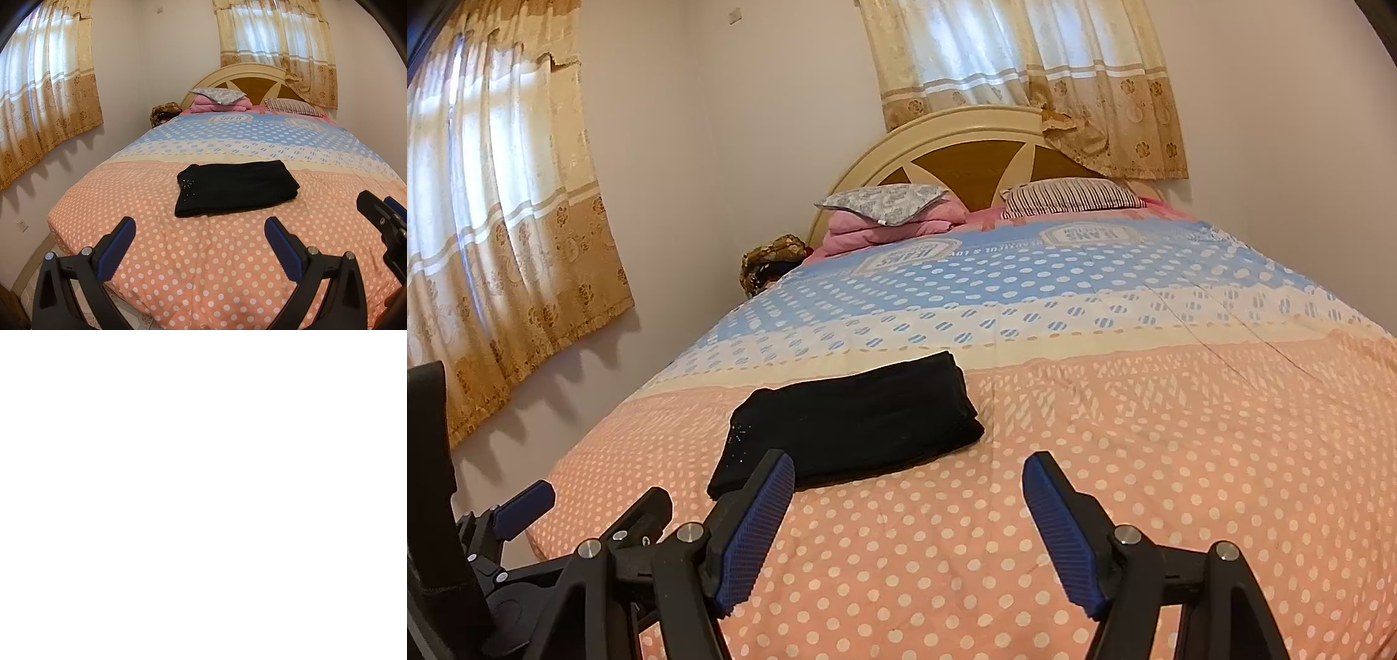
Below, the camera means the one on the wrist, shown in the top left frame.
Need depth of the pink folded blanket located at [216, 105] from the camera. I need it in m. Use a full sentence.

From where the picture was taken, the pink folded blanket located at [216, 105] is about 1.33 m away.

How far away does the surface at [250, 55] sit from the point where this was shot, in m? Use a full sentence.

The surface at [250, 55] sits 1.37 m from the camera.

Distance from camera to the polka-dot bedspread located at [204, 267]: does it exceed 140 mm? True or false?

true

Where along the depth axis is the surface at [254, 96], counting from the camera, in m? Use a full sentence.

The surface at [254, 96] lies at roughly 1.58 m from the camera.

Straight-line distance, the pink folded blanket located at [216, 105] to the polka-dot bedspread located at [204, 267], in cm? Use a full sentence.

The distance of the pink folded blanket located at [216, 105] from the polka-dot bedspread located at [204, 267] is about 136 cm.

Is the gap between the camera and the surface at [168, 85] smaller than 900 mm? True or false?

false

